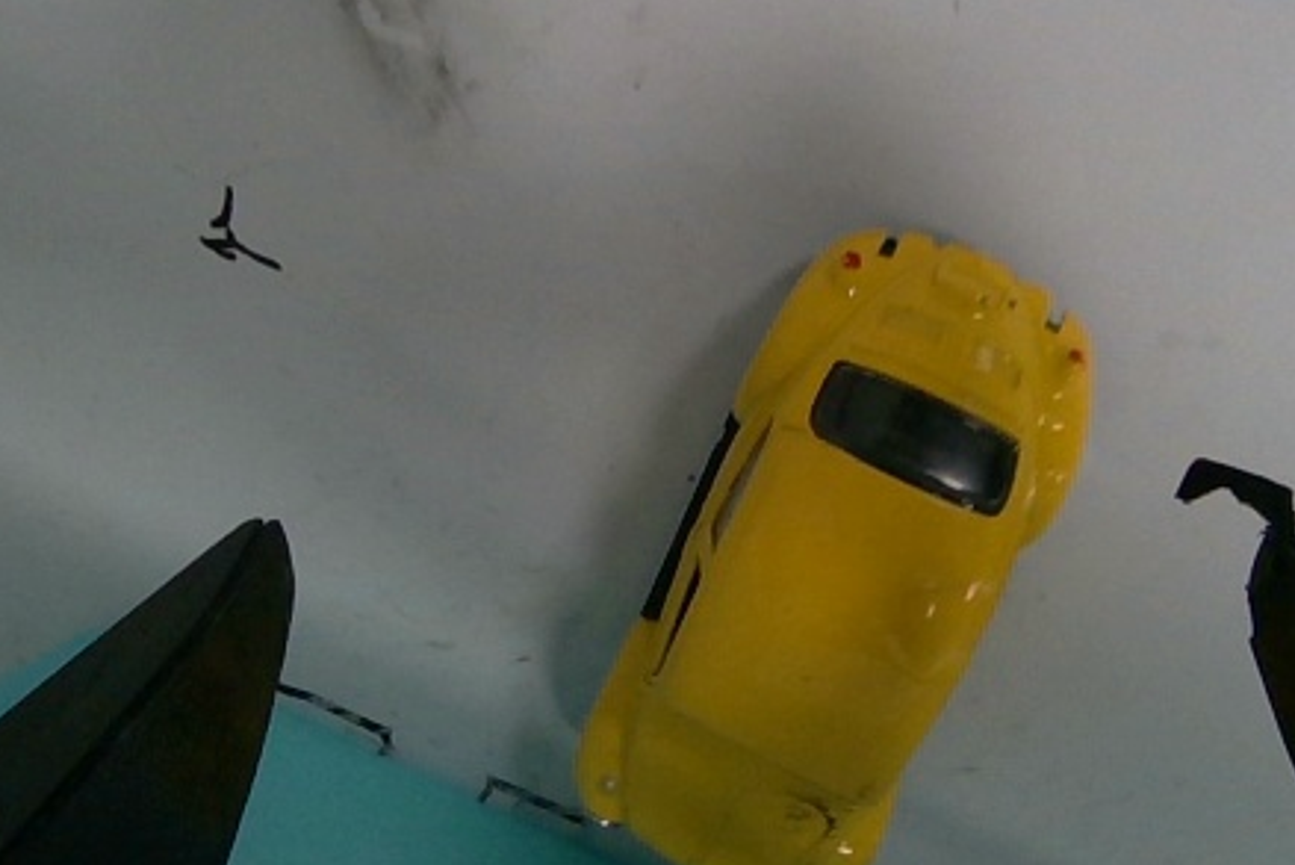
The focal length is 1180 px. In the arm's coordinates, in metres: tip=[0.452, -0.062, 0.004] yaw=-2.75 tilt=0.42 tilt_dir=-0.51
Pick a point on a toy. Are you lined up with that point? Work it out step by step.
Toy: pixel (898, 453)
Where the gripper would land: (815, 369)
Offset right in the picture: about 0.011 m
Offset up in the picture: about -0.008 m
Picture right, in the arm's axes = (cos(yaw), sin(yaw)) = (cos(-2.75), sin(-2.75)) = (-0.924, -0.382)
Picture up, in the arm's axes = (-sin(yaw), cos(yaw)) = (0.382, -0.924)
Move = offset right * picture right + offset up * picture up = 0.011 * (-0.924, -0.382) + (-0.008) * (0.382, -0.924) = (-0.013, 0.003) m
New position = tip + move = (0.452, -0.062) + (-0.013, 0.003) = (0.439, -0.059) m
Distance to move = sqrt((-0.013)^2 + 0.003^2) = 0.013 m
Lined up (within 0.02 m)? 0.013 < 0.02, so yes
